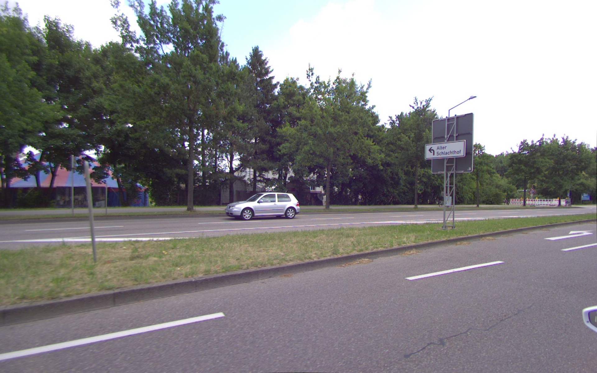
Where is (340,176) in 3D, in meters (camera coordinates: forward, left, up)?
(31.64, -4.10, 1.20)

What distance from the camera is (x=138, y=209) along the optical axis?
56.8 ft

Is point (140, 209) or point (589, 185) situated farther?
point (589, 185)

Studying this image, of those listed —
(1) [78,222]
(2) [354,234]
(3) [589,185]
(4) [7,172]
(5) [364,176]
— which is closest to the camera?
(2) [354,234]

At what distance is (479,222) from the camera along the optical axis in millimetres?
11579

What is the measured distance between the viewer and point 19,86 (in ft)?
48.0

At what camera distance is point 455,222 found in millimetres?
11680

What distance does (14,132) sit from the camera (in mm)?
19272

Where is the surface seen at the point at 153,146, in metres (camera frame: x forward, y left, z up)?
(25.22, 12.17, 3.37)

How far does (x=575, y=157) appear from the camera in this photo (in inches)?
1634

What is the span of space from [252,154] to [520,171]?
3211 centimetres

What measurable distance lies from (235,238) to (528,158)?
139 feet

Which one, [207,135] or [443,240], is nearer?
[443,240]

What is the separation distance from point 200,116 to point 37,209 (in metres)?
9.70

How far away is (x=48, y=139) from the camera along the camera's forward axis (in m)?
21.1

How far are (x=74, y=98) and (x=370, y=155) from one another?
24017 mm

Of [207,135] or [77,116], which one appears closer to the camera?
[77,116]

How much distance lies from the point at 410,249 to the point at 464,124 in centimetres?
577

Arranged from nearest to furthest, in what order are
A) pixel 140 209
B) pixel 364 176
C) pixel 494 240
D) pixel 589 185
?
pixel 494 240 < pixel 140 209 < pixel 364 176 < pixel 589 185

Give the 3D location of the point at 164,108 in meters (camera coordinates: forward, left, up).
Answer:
(16.54, 7.37, 4.18)

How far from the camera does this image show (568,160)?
136 ft

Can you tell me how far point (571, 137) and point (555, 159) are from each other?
3770 mm

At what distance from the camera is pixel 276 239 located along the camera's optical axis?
23.8 ft
